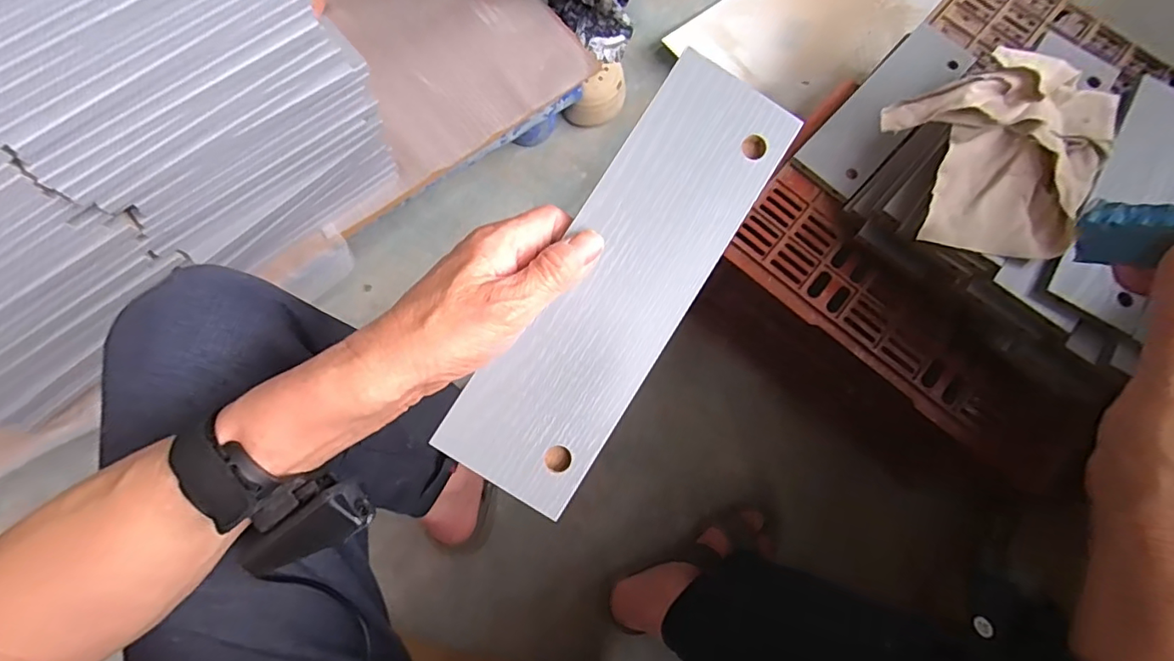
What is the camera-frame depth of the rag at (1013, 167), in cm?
50.3
